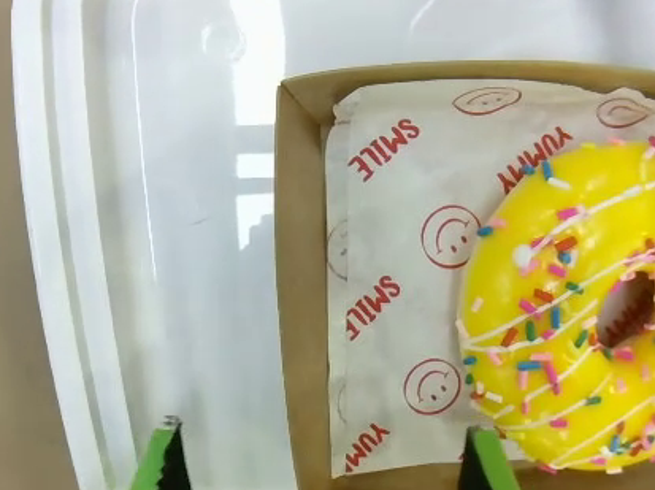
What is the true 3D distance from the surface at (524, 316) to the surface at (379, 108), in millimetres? 63 millimetres
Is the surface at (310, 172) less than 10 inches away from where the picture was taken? yes
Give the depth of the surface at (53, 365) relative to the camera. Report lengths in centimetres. 13.7 centimetres
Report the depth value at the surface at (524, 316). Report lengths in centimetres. 13.1 centimetres
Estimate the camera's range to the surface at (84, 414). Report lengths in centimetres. 13.9 centimetres
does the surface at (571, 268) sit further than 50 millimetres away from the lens yes
